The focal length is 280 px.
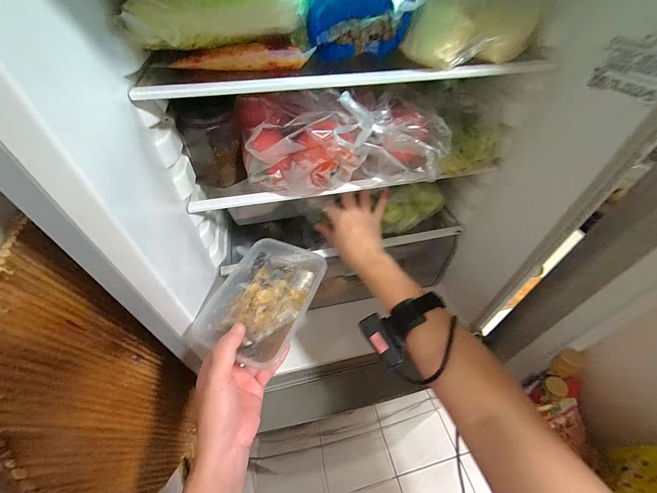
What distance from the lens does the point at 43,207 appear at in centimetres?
18.5

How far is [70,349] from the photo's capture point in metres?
0.31

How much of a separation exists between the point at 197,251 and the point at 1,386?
202 mm

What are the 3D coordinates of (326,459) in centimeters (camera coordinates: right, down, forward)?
(-0.9, 91.9, 119.6)

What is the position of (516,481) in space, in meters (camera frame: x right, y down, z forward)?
(0.159, 0.199, 0.234)

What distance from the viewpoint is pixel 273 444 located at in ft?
3.77

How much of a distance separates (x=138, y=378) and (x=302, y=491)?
1.10 meters

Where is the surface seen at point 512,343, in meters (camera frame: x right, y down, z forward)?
(0.320, 0.168, 0.481)

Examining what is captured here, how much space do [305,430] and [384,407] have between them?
37.1 centimetres

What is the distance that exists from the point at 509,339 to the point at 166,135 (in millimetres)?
602

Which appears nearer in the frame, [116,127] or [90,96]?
[90,96]

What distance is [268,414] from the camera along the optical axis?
0.83m

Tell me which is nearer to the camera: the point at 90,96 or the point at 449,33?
the point at 90,96

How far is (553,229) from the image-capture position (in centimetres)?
35.8

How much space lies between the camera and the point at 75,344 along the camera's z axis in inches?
12.67

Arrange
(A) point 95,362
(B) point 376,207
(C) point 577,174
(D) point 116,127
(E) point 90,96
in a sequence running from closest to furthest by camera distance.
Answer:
(E) point 90,96
(D) point 116,127
(C) point 577,174
(A) point 95,362
(B) point 376,207

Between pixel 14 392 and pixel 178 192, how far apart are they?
0.766 feet

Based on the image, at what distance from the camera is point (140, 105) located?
25.4 centimetres

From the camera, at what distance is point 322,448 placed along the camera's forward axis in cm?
121.0

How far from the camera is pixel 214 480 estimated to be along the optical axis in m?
0.25

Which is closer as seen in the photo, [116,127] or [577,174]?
[116,127]

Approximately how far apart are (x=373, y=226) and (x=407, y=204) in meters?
0.08

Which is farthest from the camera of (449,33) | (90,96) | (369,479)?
(369,479)
